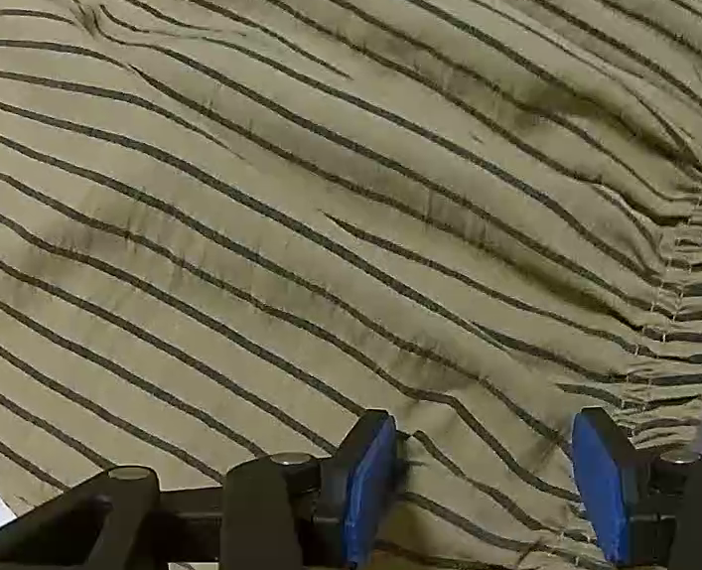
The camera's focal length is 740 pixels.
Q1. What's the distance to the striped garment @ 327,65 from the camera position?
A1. approx. 211 mm

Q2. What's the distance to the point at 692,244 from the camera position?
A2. approx. 176 mm

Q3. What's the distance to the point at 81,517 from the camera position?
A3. approx. 86 mm

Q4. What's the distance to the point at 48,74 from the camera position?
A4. approx. 211 mm

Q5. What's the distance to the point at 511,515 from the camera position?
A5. approx. 153 mm

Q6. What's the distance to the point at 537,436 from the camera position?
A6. approx. 160 mm

